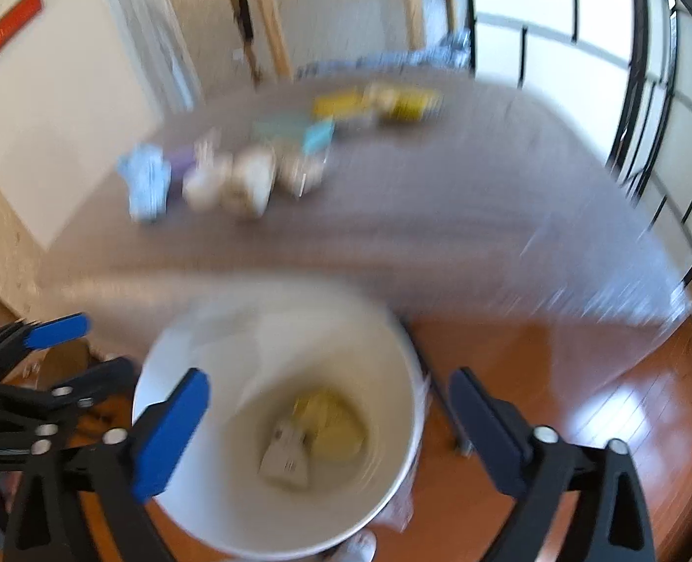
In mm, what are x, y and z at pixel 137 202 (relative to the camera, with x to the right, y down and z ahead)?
(-189, -74, 223)

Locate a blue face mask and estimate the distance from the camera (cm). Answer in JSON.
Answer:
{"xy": [147, 181], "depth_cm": 23.0}

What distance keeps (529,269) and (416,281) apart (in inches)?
2.80

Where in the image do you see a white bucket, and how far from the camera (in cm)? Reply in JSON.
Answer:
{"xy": [396, 481], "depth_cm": 18.6}

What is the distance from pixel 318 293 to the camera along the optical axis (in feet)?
0.570

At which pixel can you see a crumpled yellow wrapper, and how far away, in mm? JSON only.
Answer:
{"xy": [331, 422], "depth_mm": 424}

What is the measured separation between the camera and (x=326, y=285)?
17.2 centimetres

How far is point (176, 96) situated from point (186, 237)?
135.5cm

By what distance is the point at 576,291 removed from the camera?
0.144m

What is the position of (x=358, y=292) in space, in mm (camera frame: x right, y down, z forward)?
(7, 6, 167)

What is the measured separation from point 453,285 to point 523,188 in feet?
0.393

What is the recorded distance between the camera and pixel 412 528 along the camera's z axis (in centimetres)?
57.2

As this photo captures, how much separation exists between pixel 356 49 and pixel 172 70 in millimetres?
1995

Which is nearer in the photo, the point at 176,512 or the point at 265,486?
the point at 176,512

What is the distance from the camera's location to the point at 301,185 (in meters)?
0.222

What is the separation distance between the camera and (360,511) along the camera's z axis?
0.594ft

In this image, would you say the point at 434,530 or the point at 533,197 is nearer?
the point at 533,197

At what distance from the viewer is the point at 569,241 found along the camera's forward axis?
0.166 meters

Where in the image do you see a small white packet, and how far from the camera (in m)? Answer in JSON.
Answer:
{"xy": [287, 459], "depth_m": 0.402}

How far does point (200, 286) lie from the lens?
7.62 inches

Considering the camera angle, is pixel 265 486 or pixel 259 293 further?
pixel 265 486

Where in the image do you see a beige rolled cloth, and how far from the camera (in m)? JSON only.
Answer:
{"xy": [248, 181], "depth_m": 0.203}
